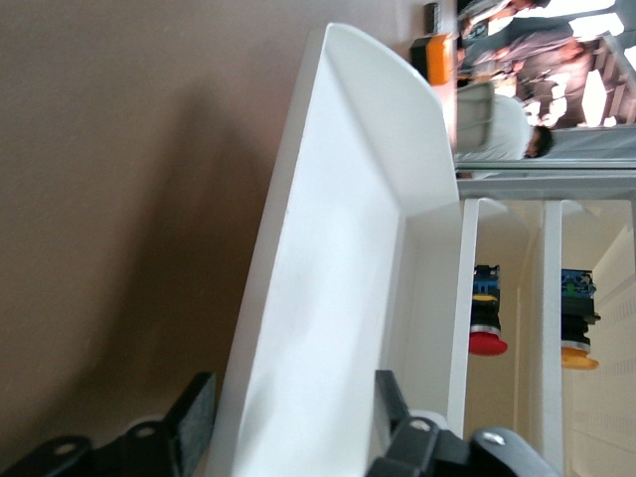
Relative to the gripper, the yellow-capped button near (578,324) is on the right.
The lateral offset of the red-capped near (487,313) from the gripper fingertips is sixteen centimetres to the right.
